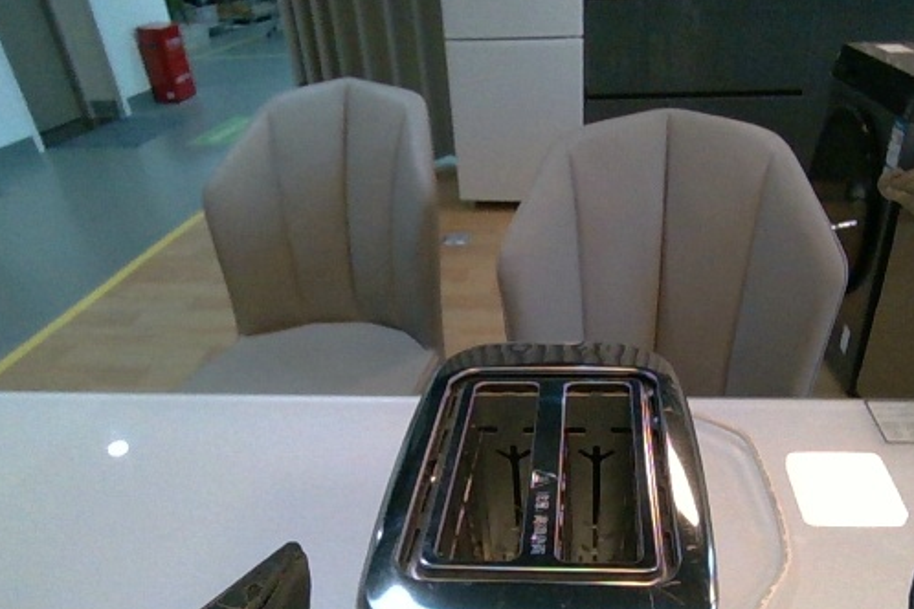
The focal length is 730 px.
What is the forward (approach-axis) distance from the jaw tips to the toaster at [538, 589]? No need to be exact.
14 centimetres.

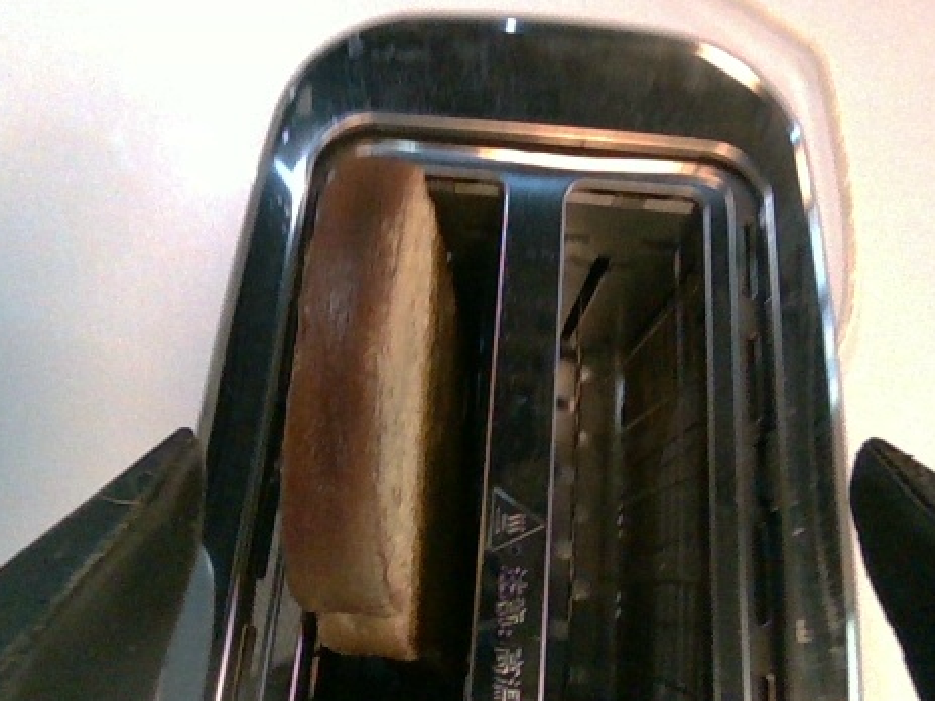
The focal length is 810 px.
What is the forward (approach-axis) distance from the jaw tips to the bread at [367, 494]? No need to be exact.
3 centimetres.

